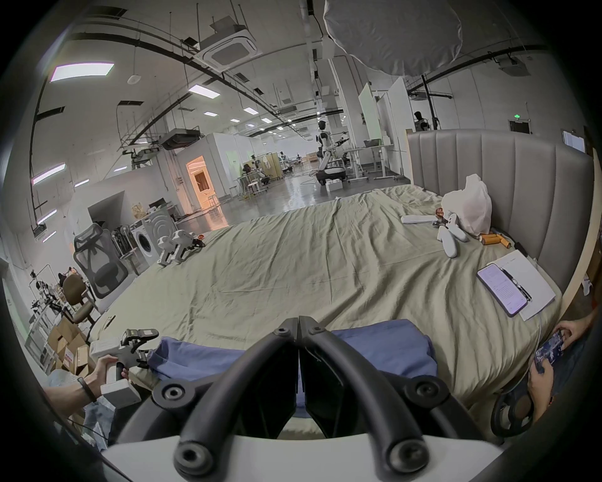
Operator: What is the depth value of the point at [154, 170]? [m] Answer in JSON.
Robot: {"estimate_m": 5.705}
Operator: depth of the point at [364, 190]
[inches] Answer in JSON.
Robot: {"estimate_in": 119.4}
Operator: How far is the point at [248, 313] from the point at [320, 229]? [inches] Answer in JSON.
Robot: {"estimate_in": 18.9}
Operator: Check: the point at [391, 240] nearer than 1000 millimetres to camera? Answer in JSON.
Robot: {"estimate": true}
